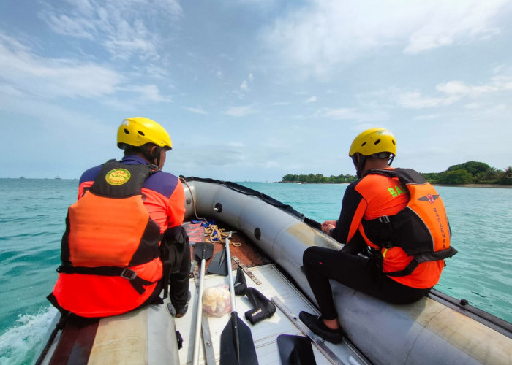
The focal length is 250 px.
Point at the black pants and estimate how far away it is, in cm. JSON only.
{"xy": [352, 278], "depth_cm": 125.1}
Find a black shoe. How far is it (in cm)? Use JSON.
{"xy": [320, 328], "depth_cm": 136.1}
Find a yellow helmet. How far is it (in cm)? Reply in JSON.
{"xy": [142, 133], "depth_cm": 125.1}
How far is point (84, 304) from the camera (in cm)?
91.8
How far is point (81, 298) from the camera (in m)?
0.913
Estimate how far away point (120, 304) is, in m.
0.956
